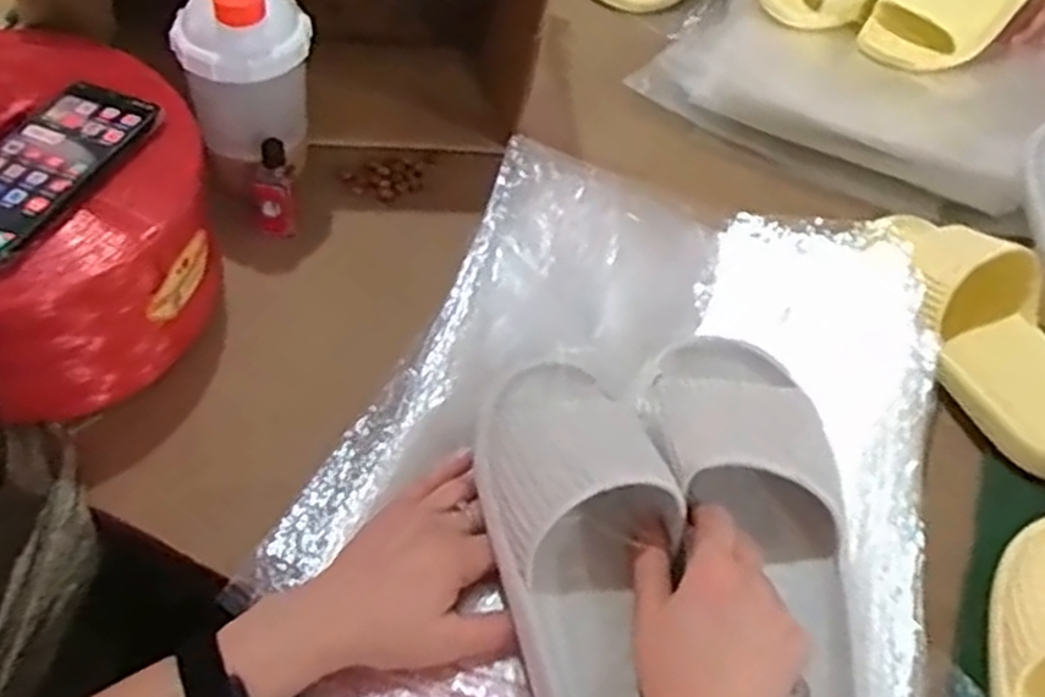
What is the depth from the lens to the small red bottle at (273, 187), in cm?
72.7
